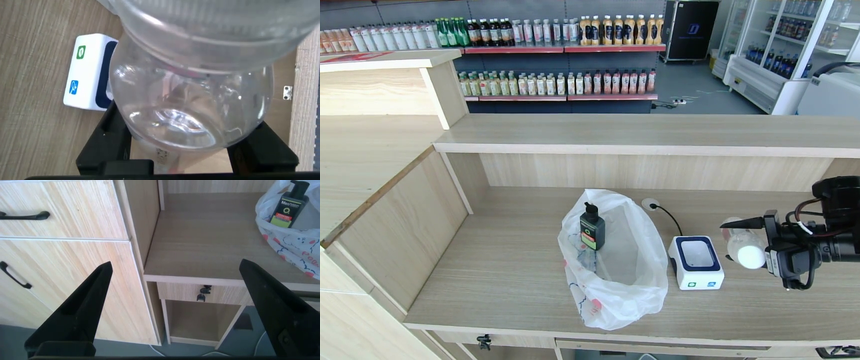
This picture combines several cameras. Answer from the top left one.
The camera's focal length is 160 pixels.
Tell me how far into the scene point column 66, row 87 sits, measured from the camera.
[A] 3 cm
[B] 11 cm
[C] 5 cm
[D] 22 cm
[D] 22 cm
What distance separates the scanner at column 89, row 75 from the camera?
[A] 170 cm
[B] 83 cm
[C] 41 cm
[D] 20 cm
[D] 20 cm
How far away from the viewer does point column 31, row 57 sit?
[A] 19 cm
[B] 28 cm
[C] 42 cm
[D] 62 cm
[A] 19 cm
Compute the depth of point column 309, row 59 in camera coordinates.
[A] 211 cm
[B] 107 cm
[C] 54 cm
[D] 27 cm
[D] 27 cm
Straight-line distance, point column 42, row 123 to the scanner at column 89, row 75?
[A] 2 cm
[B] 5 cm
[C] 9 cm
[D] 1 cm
[C] 9 cm
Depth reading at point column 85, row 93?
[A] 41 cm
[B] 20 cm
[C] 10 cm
[B] 20 cm
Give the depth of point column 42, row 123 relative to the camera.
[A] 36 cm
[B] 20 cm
[B] 20 cm
